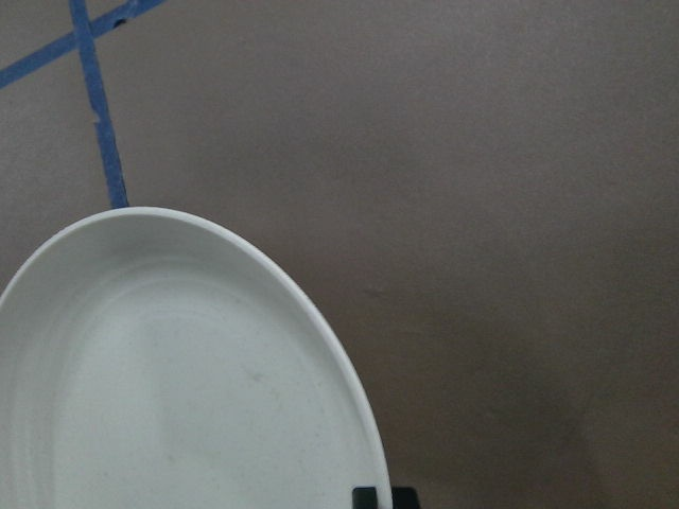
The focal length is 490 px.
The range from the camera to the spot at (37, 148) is 248 mm.
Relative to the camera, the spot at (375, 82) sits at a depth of 200 mm.
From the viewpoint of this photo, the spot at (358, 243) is 198 mm away.
